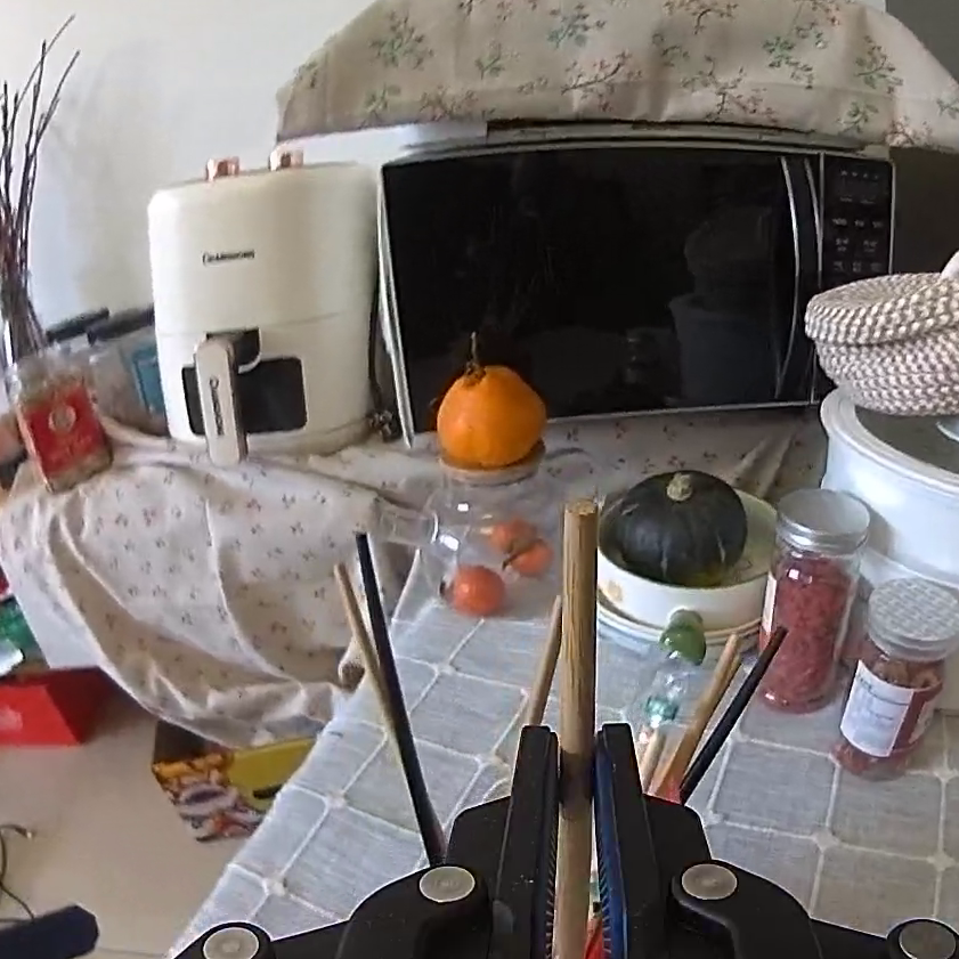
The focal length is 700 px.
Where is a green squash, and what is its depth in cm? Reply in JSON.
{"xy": [673, 529], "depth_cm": 49.2}
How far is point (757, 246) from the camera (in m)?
0.543
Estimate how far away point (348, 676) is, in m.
0.702
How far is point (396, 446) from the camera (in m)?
0.676
